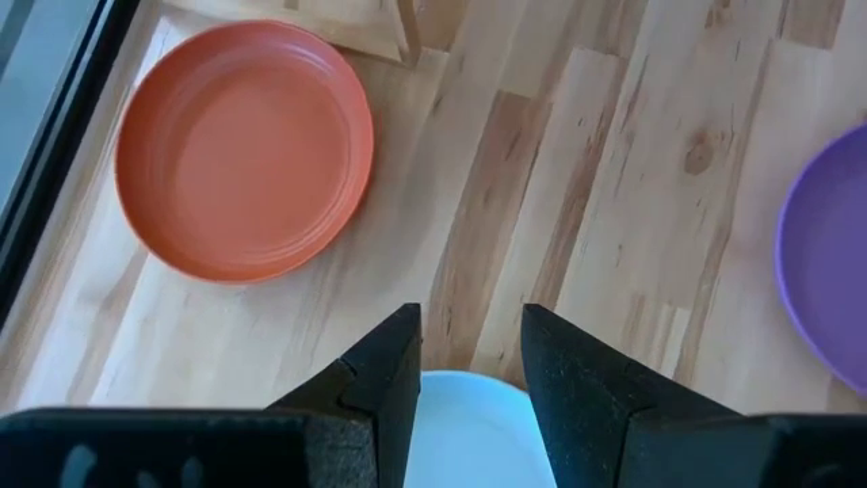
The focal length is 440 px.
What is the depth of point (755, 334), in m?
0.296
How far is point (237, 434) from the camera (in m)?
0.035
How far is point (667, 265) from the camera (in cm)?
30.8
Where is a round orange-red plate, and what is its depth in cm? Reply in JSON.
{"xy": [245, 144], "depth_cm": 34.2}
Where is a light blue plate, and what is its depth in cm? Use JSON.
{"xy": [477, 448], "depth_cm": 30.3}
